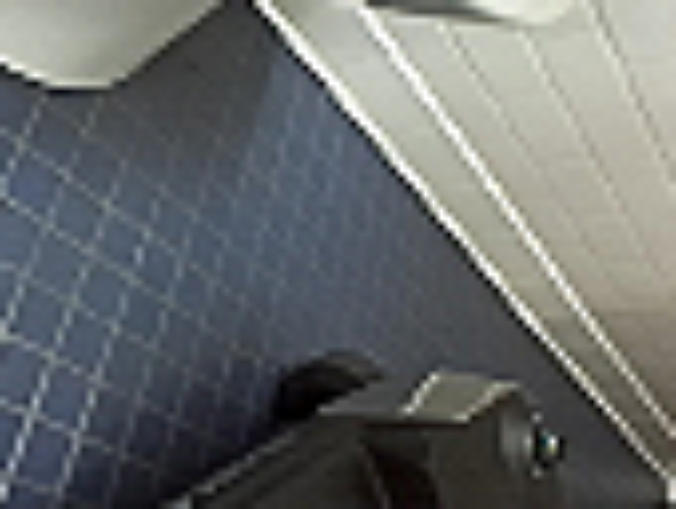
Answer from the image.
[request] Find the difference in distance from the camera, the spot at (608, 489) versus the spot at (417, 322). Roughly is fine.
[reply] 55 centimeters
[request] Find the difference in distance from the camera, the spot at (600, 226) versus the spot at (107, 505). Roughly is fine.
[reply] 52 centimeters
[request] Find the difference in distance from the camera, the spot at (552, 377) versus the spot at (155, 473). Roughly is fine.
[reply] 81 centimeters
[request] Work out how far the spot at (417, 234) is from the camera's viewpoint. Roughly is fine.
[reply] 112 centimeters
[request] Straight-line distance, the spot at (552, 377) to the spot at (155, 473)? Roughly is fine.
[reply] 101 centimeters
